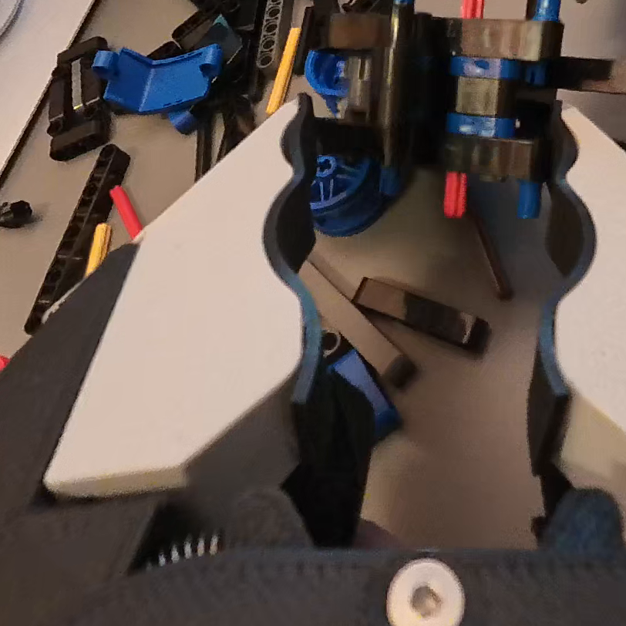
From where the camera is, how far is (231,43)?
22.2cm

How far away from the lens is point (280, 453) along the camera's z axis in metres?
0.078

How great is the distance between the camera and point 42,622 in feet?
0.209

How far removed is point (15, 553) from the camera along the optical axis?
6.8cm

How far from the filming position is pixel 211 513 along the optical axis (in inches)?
2.94

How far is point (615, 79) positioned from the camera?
127 mm

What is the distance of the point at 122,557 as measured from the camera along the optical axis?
0.217 feet

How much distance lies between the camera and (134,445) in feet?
0.243

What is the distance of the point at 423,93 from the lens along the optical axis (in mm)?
123
